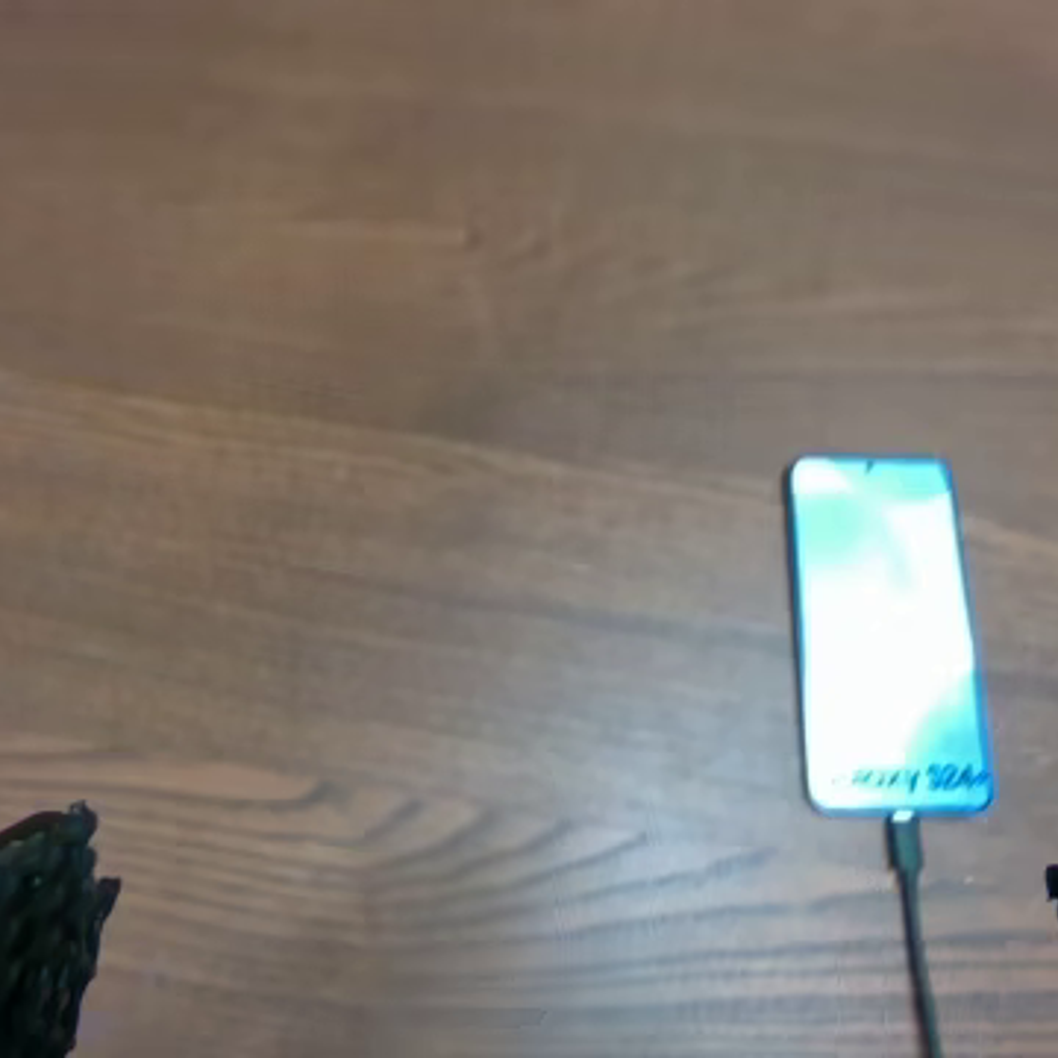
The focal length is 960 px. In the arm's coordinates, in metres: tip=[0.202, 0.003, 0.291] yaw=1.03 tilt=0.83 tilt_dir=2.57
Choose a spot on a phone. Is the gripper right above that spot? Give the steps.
Phone: at (894, 733)
Spot straight below the gripper: (520, 899)
Offset right in the image ≈ 0.155 m
Offset up in the image ≈ 0.066 m
Image right, in the arm's axes = (cos(yaw), sin(yaw)) = (cos(1.03), sin(1.03)) = (0.515, 0.857)
Image up, in the arm's axes = (-sin(yaw), cos(yaw)) = (-0.857, 0.515)
Move = offset right * image right + offset up * image up = 0.155 * (0.515, 0.857) + 0.066 * (-0.857, 0.515) = (0.023, 0.167) m
Target = tip + move = (0.202, 0.003) + (0.023, 0.167) = (0.225, 0.170) m
Distance to move = sqrt(0.023^2 + 0.167^2) = 0.169 m
Lined up (within 0.02 m)? 0.169 >= 0.02, so no
